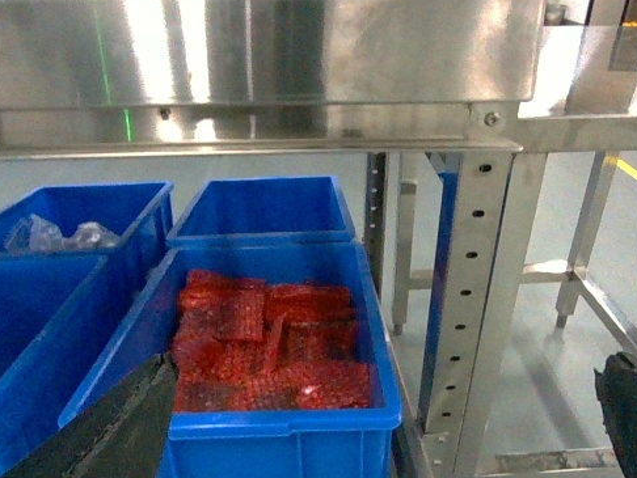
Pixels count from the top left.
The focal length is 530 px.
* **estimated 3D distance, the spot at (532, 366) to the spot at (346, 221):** 0.67 m.
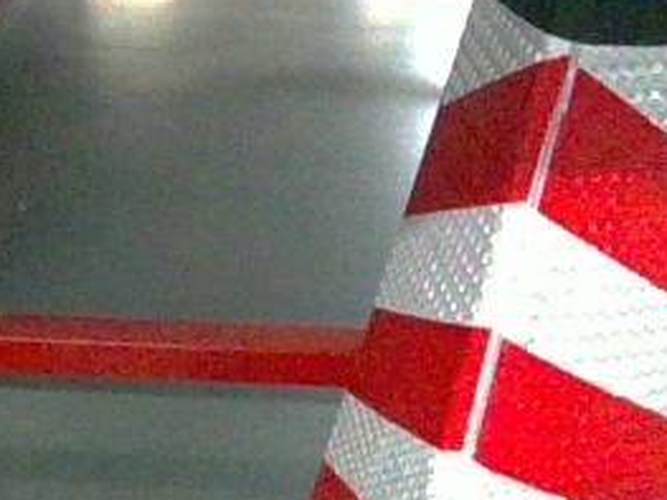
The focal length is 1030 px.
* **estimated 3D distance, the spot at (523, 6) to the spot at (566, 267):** 0.12 m.
